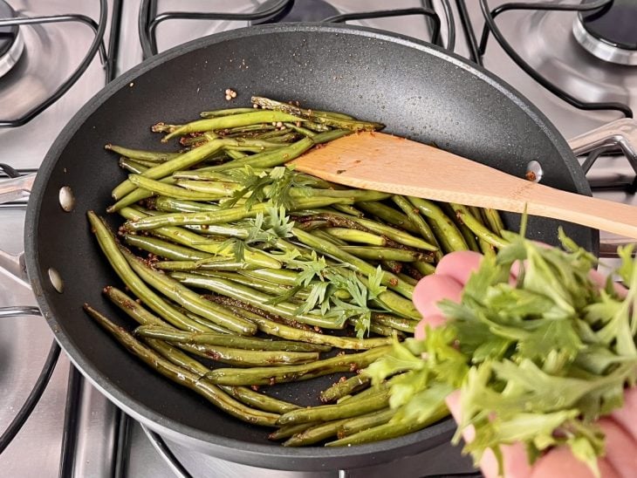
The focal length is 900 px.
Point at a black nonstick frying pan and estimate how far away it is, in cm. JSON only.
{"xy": [270, 72], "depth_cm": 51.8}
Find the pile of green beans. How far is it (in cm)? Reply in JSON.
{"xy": [266, 271], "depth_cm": 46.1}
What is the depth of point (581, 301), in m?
0.326
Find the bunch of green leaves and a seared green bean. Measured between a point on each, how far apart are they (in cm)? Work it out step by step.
Bunch of green leaves: at (335, 283), depth ≈ 44.8 cm
Seared green bean: at (226, 215), depth ≈ 46.8 cm
Difference across the image ≈ 6.6 cm
Depth difference = 46.8 - 44.8 = 2.0 cm
Total distance = √(difference across the image² + depth difference²) = √(6.6² + 2.0²) = 6.9 cm
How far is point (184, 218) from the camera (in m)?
0.470
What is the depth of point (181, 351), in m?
0.447
